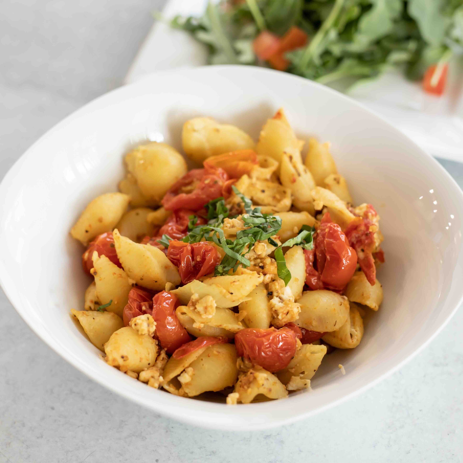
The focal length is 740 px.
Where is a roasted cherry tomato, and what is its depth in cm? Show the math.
Pixel: (364, 242)
Edges: (368, 205), (371, 285)
Size in pixels = √((371 − 368)² + (285 − 205)²) = 80 px
Physical size ≈ 3.5 cm
Depth = focal length × physical size / size in pixels = 740 × 3.5 / 80 = 32.4 cm
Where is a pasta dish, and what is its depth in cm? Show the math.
Pixel: (227, 264)
Edges: (72, 310), (378, 229)
Size in pixels = √((378 − 72)² + (310 − 229)²) = 317 px
Physical size ≈ 13.1 cm
Depth = focal length × physical size / size in pixels = 740 × 13.1 / 317 = 30.6 cm
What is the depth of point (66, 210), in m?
0.333
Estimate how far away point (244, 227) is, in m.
0.309
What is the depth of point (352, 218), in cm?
32.3
